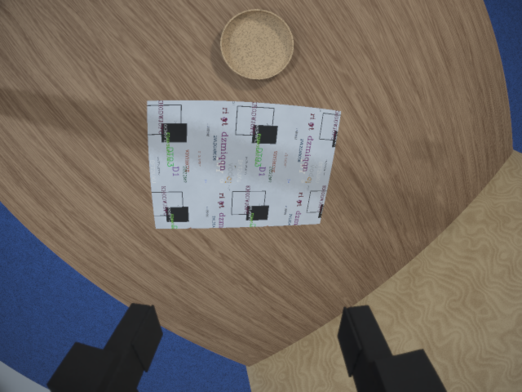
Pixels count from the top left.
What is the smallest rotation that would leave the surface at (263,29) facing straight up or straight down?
0°

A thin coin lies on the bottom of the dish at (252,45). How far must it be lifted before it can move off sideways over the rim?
0.014 m

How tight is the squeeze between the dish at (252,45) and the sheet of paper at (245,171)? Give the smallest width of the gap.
0.036 m

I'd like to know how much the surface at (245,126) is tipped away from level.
0°

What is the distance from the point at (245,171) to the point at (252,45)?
0.190 m

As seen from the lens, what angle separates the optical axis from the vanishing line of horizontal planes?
61°

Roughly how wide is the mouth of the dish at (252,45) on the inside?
0.097 m

